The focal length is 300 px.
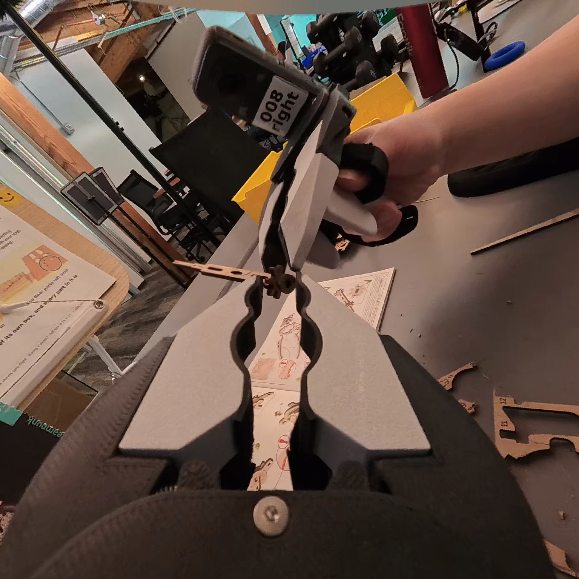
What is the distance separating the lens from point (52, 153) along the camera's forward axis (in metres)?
2.50

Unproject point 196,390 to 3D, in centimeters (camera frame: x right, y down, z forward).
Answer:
(-2.4, 2.6, 7.5)

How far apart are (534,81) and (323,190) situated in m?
0.22

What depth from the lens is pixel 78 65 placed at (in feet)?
15.60

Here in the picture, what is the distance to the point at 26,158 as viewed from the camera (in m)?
3.78

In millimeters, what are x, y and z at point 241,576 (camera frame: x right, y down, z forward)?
(-7, 41, 41)

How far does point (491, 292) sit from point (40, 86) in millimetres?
6120

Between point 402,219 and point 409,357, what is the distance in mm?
180

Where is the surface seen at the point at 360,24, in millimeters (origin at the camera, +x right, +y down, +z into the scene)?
(218, -821, 992)

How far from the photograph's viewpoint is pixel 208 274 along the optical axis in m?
0.15

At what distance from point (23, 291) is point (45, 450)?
0.620 ft

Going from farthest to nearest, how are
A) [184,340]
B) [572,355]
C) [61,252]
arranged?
1. [61,252]
2. [572,355]
3. [184,340]

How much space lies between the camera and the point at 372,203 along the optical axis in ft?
0.74

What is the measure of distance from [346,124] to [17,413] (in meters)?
0.34

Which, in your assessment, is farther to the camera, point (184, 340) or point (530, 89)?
point (530, 89)

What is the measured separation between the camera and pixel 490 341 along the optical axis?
21.5cm

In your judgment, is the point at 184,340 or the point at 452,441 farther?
the point at 184,340

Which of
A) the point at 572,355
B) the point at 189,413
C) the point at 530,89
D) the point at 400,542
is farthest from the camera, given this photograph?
the point at 530,89

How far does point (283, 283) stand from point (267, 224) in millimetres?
58

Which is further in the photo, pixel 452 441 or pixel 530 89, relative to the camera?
pixel 530 89

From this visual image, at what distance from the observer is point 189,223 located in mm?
2929

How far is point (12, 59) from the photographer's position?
2.98 meters

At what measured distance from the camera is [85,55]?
191.72 inches
